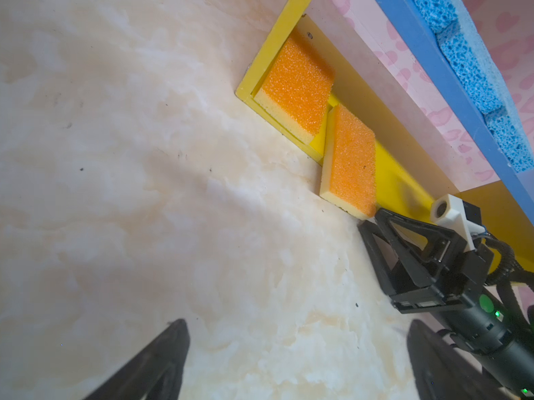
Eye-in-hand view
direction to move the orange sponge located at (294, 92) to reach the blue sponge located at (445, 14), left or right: right
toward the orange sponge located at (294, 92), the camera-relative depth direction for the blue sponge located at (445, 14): farther
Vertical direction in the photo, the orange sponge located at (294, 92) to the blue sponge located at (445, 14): up.
